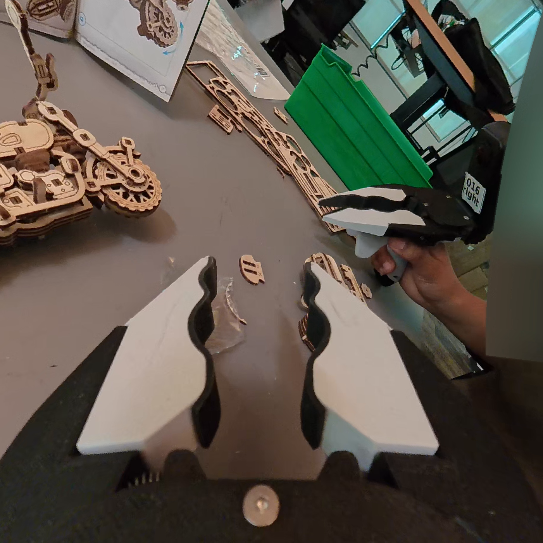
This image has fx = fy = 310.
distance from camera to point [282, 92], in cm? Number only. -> 59.4
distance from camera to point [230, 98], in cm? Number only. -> 40.7
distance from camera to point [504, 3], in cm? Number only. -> 531.9
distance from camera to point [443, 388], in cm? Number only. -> 7.4
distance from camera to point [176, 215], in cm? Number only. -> 22.7
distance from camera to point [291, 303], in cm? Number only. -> 26.2
